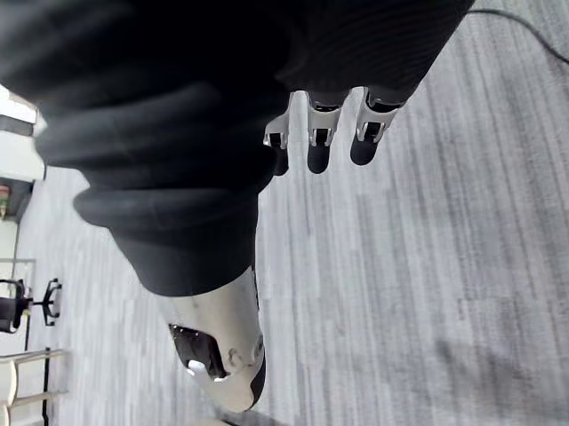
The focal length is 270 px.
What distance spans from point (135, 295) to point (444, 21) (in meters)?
1.558

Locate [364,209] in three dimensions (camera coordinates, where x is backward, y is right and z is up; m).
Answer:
(-0.584, 0.190, 0.030)

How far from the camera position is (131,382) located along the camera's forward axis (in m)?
1.293

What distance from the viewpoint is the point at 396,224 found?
1.754ft

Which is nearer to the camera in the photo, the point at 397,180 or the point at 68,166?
the point at 68,166

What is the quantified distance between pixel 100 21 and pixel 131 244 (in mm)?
40

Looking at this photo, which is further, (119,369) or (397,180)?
(119,369)

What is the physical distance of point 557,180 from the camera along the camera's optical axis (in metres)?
0.387

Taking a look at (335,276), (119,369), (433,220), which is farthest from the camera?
(119,369)

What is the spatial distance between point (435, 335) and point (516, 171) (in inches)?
11.86

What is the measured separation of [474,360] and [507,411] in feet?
0.253

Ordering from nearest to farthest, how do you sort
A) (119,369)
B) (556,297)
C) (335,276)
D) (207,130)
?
1. (207,130)
2. (556,297)
3. (335,276)
4. (119,369)

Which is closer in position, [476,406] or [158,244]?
[158,244]

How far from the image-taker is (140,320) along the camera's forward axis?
129.2 cm

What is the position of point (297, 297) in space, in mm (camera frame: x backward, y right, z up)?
(-686, 50, -191)

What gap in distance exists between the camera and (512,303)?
407 millimetres

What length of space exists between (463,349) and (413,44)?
53.0 centimetres

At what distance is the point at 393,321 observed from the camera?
520mm

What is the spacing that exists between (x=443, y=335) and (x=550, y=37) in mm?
509

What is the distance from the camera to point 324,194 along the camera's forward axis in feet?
2.180

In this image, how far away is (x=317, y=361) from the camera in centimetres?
62.4

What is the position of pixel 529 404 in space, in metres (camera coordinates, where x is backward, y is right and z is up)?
(-0.379, 0.367, -0.264)

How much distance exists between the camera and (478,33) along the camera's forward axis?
0.470 meters
